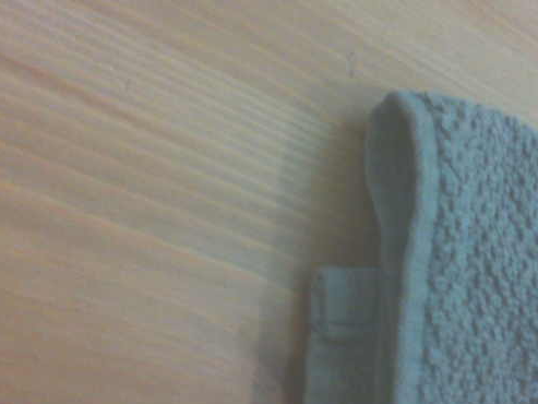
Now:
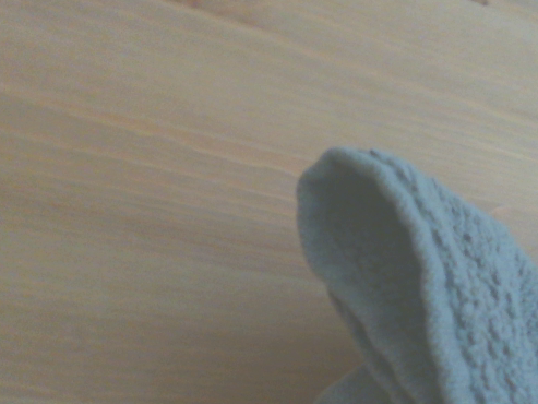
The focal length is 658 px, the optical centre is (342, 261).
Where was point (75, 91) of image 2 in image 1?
out of view
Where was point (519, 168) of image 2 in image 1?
out of view
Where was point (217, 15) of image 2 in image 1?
out of view
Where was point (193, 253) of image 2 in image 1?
[452, 6]
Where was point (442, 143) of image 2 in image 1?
out of view
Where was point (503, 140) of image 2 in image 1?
out of view
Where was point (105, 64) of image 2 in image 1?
out of view
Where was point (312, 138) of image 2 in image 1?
out of view
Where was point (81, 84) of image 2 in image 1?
out of view
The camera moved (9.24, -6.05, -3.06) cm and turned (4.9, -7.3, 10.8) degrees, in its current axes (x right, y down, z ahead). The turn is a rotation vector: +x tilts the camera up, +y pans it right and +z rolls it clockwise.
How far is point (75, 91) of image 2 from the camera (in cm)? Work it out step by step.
Same point in image 1: out of view, so can't triangulate
Estimated depth ≈ 21.8 cm
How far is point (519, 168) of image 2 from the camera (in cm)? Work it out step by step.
Same point in image 1: out of view, so can't triangulate
Estimated depth ≈ 28.8 cm
